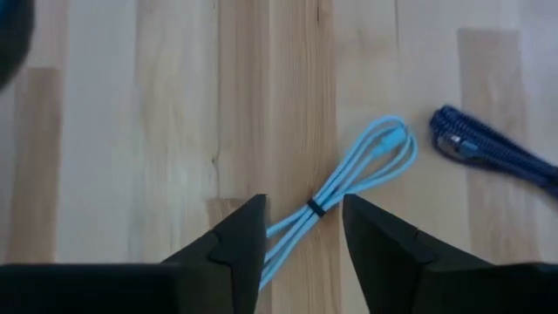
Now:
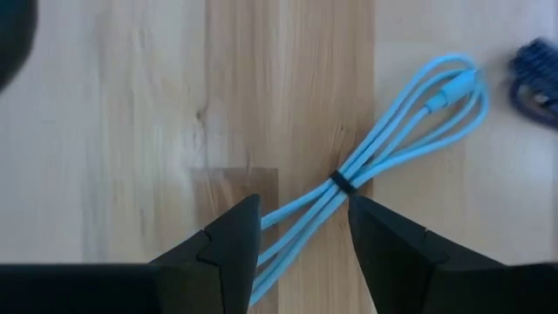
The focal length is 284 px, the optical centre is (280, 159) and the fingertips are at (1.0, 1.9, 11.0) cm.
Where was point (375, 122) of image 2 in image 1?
[338, 164]
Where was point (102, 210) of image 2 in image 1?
[142, 228]
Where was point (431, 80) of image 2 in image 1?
[375, 134]
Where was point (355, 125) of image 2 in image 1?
[324, 167]
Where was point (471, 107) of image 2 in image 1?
[405, 151]
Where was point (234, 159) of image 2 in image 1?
[238, 192]
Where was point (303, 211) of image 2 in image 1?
[288, 228]
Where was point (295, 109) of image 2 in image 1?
[281, 156]
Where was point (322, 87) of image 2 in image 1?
[300, 140]
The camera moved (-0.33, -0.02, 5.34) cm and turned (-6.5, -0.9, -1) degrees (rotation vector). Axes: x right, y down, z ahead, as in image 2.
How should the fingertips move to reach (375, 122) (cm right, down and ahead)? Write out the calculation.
Same point in image 1: (338, 164)
Lens distortion: small
With the camera's turn undone = (338, 164) rotated by (6.5, 0.9, 1) degrees = (343, 133)
Parallax in x = 343 − 375 = -32 px
Pixels from centre = 343 − 280 = 63 px
Depth = (focal length × move right − pixels from centre × move ahead) ÷ parallax = (284 × (-0.33) − 63 × 5.34) ÷ (-32) = (-93.72 − 336.42) ÷ (-32) = -430.14 ÷ (-32) = 13.4 cm
Right of the camera = (x − centre x) × depth ÷ focal length = (375 − 280) × 13.4 ÷ 284 = 4.5 cm
Down from the camera = (y − centre y) × depth ÷ focal length = (122 − 159) × 13.4 ÷ 284 = -1.7 cm
Offset = (right, down, depth) − fingertips = (4.5, -1.7, 13.4) − (1.0, 1.9, 11.0) = (3.5, -3.6, 2.4) cm
Would the fingertips close on that exact spot? no
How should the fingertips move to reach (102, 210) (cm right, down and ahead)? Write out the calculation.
Same point in image 1: (142, 228)
Lens distortion: small
With the camera's turn undone = (142, 228) rotated by (6.5, 0.9, 1) degrees = (149, 192)
Parallax in x = 149 − 102 = 47 px
Pixels from centre = 149 − 280 = -131 px
Depth = (focal length × move right − pixels from centre × move ahead) ÷ parallax = (284 × (-0.33) − (-131) × 5.34) ÷ 47 = (-93.72 − (-699.54)) ÷ 47 = 605.82 ÷ 47 = 12.9 cm
Right of the camera = (x − centre x) × depth ÷ focal length = (102 − 280) × 12.9 ÷ 284 = -8.1 cm
Down from the camera = (y − centre y) × depth ÷ focal length = (210 − 159) × 12.9 ÷ 284 = 2.3 cm
Offset = (right, down, depth) − fingertips = (-8.1, 2.3, 12.9) − (1.0, 1.9, 11.0) = (-9.1, 0.4, 1.9) cm
Would the fingertips close on that exact spot? no
